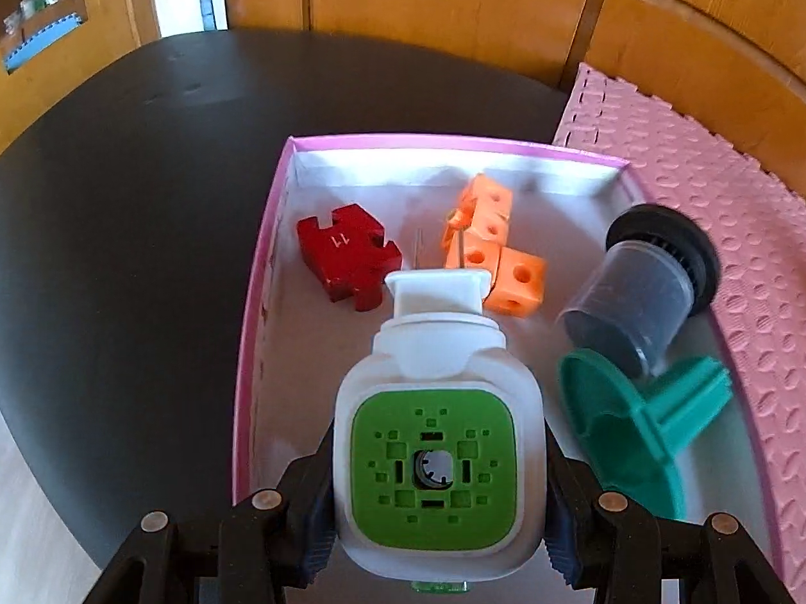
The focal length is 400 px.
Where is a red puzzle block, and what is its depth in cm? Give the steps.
Location: (350, 258)
Edge pixels: (317, 278), (383, 232)
Apparent size = sqrt((383 - 317)^2 + (278 - 232)^2) = 80 px
True size: about 3.3 cm
Distance from the camera = focal length * true size / apparent size = 400 * 3.3 / 80 = 16.5 cm
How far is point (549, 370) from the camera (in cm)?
15.2
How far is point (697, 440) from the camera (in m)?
0.14
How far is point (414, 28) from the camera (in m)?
0.41
